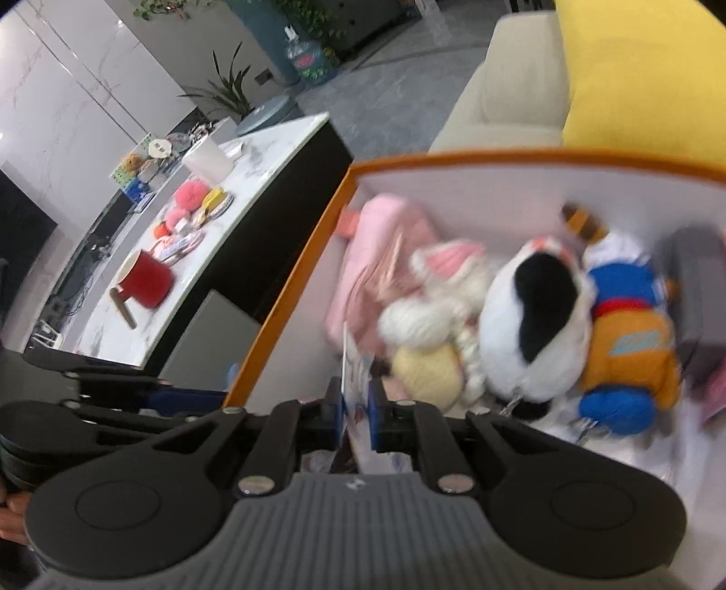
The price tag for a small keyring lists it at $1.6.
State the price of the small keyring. It costs $1.6.
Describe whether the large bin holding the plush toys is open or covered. The bin is open at the top.
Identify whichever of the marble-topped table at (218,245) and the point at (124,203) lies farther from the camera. point at (124,203)
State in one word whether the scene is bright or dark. Bright
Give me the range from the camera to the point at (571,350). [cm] 15
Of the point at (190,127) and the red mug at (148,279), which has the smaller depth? red mug at (148,279)
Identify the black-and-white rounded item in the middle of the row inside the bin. It is a plush toy with a black patch on its white body.
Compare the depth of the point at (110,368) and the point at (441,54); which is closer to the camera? point at (110,368)
